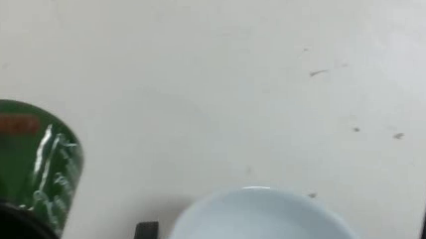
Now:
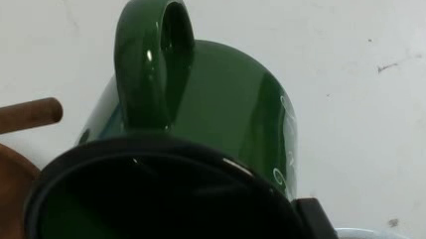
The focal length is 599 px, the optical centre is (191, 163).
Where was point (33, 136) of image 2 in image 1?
hidden
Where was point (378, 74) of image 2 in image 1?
[310, 78]
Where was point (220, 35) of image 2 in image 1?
[183, 36]
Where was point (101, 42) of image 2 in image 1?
[84, 35]
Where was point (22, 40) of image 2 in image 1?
[19, 29]
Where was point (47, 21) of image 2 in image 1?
[40, 15]
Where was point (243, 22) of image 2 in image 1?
[202, 27]
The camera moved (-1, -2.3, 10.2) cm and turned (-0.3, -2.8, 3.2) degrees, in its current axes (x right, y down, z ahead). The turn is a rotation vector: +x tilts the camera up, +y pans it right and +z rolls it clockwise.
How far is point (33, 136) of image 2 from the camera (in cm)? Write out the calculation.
In image 1: hidden, so can't triangulate
Depth by eye ≈ 39.8 cm
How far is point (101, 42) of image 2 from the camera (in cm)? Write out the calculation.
In image 1: (84, 35)
Lens distortion: small
With the camera's turn undone = (84, 35) rotated by (0.3, 2.8, -3.2) degrees = (107, 38)
Shift in x = 107 - 101 = 6 px, too small to triangulate
Depth by eye ≈ 44.7 cm
